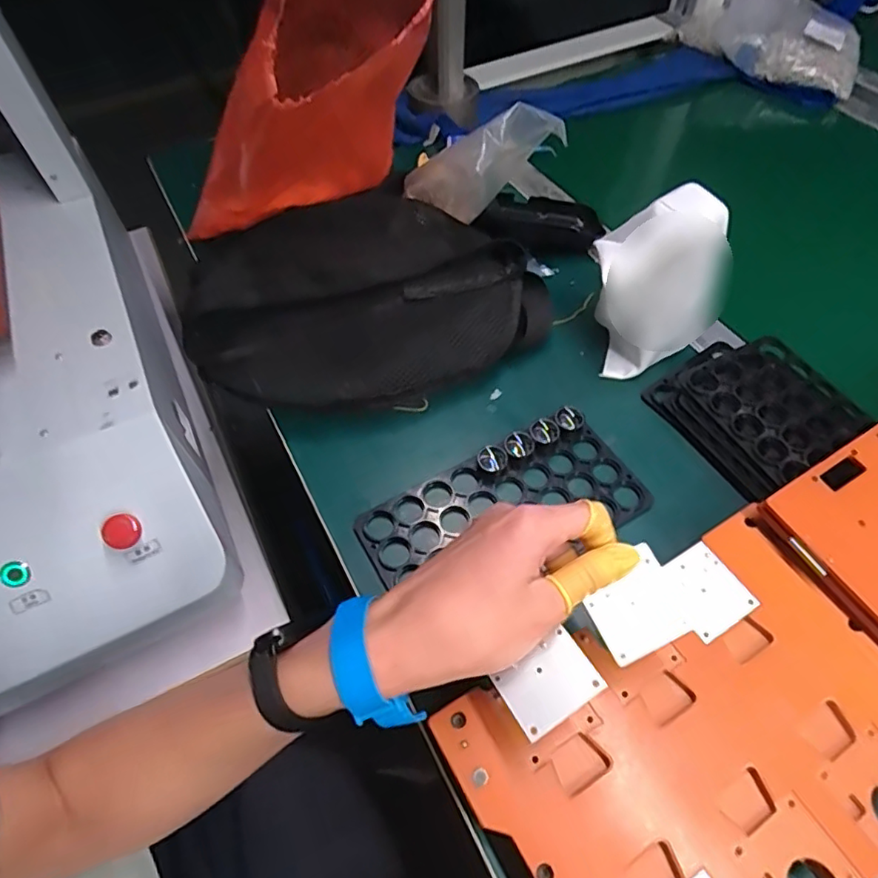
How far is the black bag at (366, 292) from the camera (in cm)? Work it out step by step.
Edges: (187, 354), (526, 254)
Real size ≈ 31.2 cm
Size in pixels = sqrt((526 - 187)^2 + (354 - 254)^2) = 353 px
Focal length ≈ 560 px
Distance = focal length * real size / size in pixels = 560 * 31.2 / 353 = 49.5 cm
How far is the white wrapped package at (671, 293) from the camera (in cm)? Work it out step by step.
Edges: (695, 183), (603, 377)
Real size ≈ 17.1 cm
Size in pixels = sqrt((695 - 603)^2 + (377 - 183)^2) = 215 px
Distance = focal length * real size / size in pixels = 560 * 17.1 / 215 = 44.5 cm
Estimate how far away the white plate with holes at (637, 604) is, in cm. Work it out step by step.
Edges: (635, 546), (685, 635)
Real size ≈ 5.2 cm
Size in pixels = sqrt((685 - 635)^2 + (635 - 546)^2) = 102 px
Distance = focal length * real size / size in pixels = 560 * 5.2 / 102 = 28.5 cm
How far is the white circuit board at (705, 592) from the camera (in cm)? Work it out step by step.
Edges: (679, 554), (733, 626)
Real size ≈ 5.3 cm
Size in pixels = sqrt((733 - 679)^2 + (626 - 554)^2) = 90 px
Distance = focal length * real size / size in pixels = 560 * 5.3 / 90 = 33.0 cm
